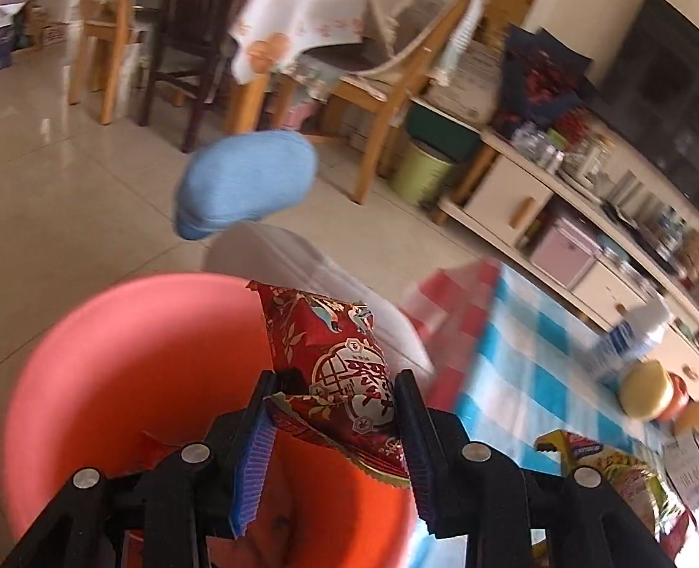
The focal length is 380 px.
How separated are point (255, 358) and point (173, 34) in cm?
137.1

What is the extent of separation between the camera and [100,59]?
4.009ft

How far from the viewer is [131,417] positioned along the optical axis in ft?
0.72

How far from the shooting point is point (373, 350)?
0.387 ft

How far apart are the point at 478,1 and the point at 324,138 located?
978mm

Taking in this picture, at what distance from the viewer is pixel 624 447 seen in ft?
1.07

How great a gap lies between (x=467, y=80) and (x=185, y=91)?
3.583ft

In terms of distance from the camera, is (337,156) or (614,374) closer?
(614,374)

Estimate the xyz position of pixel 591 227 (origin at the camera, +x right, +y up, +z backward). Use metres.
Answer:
(0.976, 0.226, -1.282)

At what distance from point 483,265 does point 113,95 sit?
1.49 m

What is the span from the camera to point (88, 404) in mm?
178

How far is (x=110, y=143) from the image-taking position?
1.13m

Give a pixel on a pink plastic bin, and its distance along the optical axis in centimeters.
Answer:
(107, 403), 19.5 centimeters

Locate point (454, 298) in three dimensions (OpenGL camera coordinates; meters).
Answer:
(0.152, -0.022, -0.533)

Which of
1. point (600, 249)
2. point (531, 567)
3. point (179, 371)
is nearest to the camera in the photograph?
point (531, 567)

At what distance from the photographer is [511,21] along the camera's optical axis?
1.20m

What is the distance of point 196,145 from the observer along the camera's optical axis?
49.54 inches

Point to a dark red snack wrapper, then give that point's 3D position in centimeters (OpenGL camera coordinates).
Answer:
(340, 366), at (-0.3, -2.4, -10.6)

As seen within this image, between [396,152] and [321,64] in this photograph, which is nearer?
[321,64]
